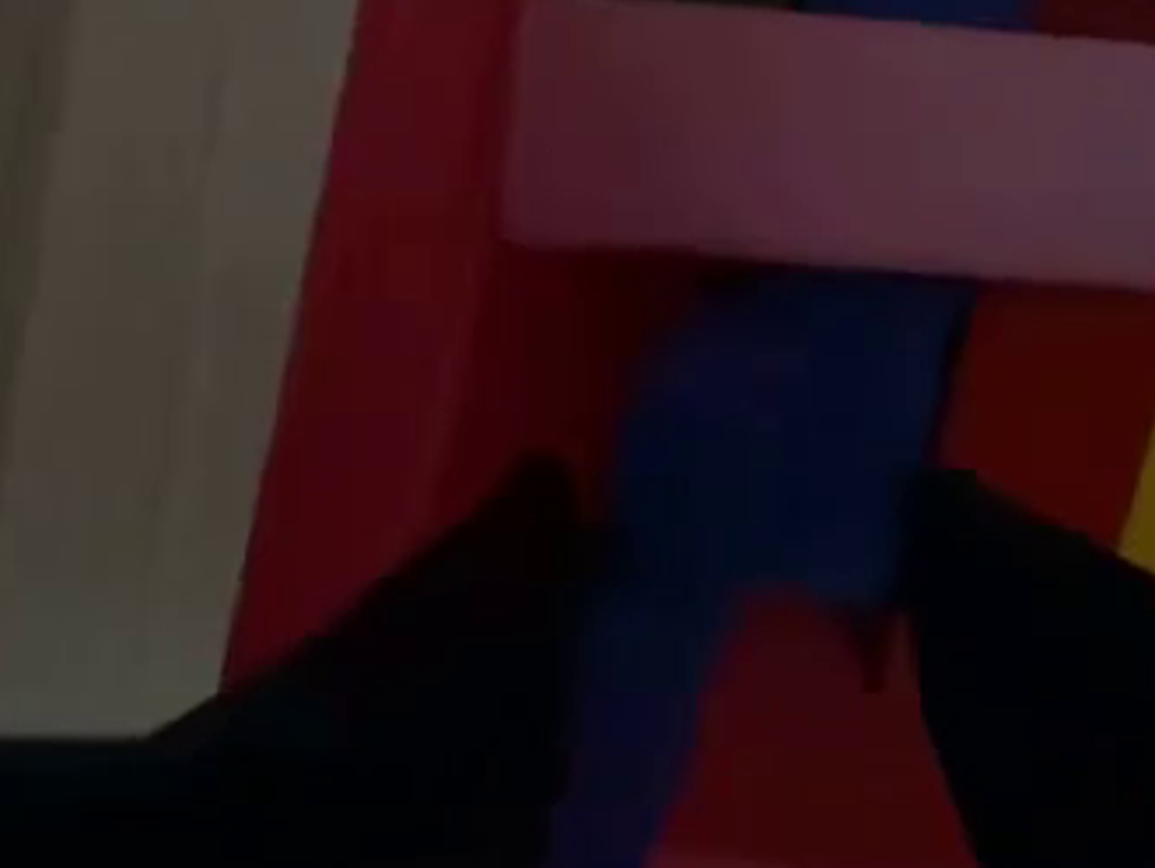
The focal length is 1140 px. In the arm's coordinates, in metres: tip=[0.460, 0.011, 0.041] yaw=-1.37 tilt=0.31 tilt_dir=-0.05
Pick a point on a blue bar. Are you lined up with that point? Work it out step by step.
Blue bar: pixel (754, 477)
Spot straight below the gripper: (751, 521)
Error right in the picture: about 0.000 m
Error up in the picture: about 0.004 m
Picture right, in the arm's axes = (cos(yaw), sin(yaw)) = (cos(-1.37), sin(-1.37)) = (0.199, -0.980)
Picture up, in the arm's axes = (-sin(yaw), cos(yaw)) = (0.980, 0.199)
Move = error right * picture right + error up * picture up = 0.000 * (0.199, -0.980) + 0.004 * (0.980, 0.199) = (0.004, 0.001) m
Target = tip + move = (0.460, 0.011) + (0.004, 0.001) = (0.464, 0.012) m
Length of the move = sqrt(0.004^2 + 0.001^2) = 0.004 m
Lined up (within 0.02 m)? 0.004 < 0.02, so yes
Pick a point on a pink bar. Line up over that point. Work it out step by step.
Pink bar: pixel (887, 141)
Spot straight below the gripper: (751, 521)
Error right in the picture: about 0.012 m
Error up in the picture: about 0.036 m
Picture right, in the arm's axes = (cos(yaw), sin(yaw)) = (cos(-1.37), sin(-1.37)) = (0.199, -0.980)
Picture up, in the arm's axes = (-sin(yaw), cos(yaw)) = (0.980, 0.199)
Move = error right * picture right + error up * picture up = 0.012 * (0.199, -0.980) + 0.036 * (0.980, 0.199) = (0.038, -0.005) m
Target = tip + move = (0.460, 0.011) + (0.038, -0.005) = (0.498, 0.006) m
Length of the move = sqrt(0.038^2 + (-0.005)^2) = 0.038 m
Lined up before the move (within 0.02 m)? 0.038 >= 0.02, so no
